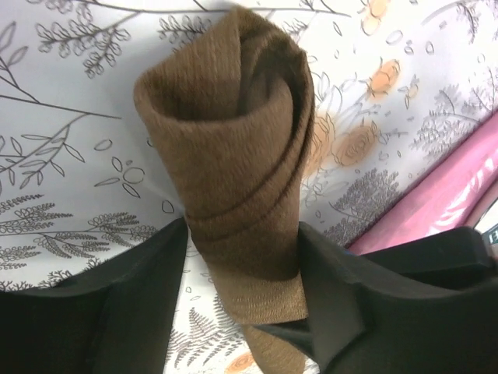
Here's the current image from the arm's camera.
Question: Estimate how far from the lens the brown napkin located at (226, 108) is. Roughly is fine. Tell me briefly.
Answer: 0.10 m, roughly.

